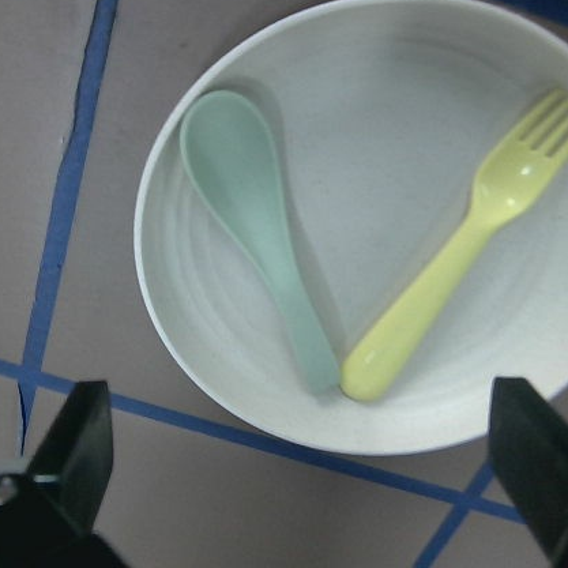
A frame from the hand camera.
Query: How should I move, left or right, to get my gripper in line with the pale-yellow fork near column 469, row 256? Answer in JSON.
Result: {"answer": "right"}
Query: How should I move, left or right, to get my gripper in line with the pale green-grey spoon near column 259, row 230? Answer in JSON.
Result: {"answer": "left"}
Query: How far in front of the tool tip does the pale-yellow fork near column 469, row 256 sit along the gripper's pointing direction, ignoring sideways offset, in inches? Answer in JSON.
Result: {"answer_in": 4.3}
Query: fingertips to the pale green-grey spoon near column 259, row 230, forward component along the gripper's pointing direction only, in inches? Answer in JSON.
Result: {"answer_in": 4.3}
